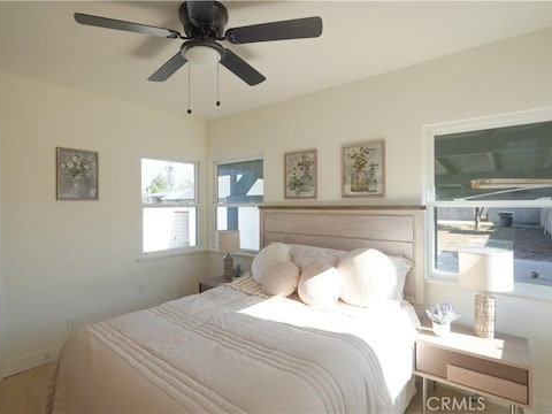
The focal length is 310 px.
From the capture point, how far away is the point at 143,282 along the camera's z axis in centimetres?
341

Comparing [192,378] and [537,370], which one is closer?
[192,378]

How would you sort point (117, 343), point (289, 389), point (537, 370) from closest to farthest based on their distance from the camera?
point (289, 389), point (117, 343), point (537, 370)

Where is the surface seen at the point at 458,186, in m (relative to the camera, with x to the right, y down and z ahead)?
(1.43, -0.16, 2.64)

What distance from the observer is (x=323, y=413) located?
50.3 inches

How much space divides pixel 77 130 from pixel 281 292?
8.14ft

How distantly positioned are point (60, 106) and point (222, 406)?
295 cm

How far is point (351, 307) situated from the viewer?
2309mm

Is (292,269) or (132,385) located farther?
(292,269)

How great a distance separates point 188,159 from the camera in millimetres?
3916

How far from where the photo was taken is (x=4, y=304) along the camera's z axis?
2348 mm

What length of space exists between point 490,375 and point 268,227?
2134mm

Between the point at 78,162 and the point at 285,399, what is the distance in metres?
2.82

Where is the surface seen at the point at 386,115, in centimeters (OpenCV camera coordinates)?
(94, -79, 281)

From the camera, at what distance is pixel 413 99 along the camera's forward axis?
2.70 meters

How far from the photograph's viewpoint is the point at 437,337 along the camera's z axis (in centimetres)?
217

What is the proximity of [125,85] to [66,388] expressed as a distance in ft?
8.13

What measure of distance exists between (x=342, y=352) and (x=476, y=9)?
82.8 inches

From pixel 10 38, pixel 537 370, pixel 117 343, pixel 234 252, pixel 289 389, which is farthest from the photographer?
pixel 234 252

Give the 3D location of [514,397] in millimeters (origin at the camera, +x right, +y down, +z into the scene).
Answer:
(1306, 1056, 1880)

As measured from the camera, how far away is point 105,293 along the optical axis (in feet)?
10.1

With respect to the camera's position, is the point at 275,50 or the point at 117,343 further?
the point at 275,50

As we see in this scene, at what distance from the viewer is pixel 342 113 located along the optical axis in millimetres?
3031
